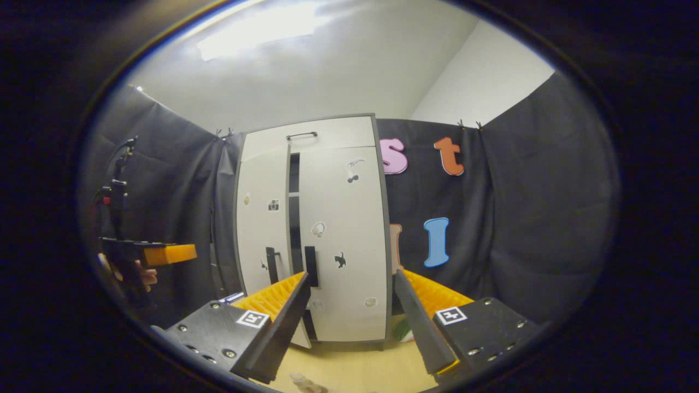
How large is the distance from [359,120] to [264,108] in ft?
7.545

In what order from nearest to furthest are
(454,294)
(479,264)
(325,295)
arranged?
(454,294)
(325,295)
(479,264)

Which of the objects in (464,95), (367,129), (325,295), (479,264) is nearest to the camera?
(325,295)

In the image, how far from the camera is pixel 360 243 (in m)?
0.502

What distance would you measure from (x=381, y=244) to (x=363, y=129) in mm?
463

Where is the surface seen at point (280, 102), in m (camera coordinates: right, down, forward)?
(-0.999, -1.615, 2.030)

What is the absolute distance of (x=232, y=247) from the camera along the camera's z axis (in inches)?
33.44

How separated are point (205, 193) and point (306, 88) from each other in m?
2.007

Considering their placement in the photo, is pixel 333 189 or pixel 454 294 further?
pixel 333 189

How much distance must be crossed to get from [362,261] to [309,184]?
314 mm

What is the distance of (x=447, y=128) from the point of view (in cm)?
102.0

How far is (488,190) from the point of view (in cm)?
90.7

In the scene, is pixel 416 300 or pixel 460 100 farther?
pixel 460 100

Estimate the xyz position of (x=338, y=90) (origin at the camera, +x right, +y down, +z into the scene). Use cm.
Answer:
(-16.3, -174.4, 201.0)

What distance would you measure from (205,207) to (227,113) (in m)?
2.160

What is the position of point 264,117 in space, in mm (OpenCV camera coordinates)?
(-1354, -1504, 2254)

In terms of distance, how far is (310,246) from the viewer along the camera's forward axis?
1.604ft

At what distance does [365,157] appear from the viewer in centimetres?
55.1

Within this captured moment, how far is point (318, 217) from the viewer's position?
0.514 m

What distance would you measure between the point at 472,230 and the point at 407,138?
765mm

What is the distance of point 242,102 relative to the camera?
178.0 cm

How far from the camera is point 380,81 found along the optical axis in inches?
72.76

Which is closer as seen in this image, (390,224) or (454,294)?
(454,294)
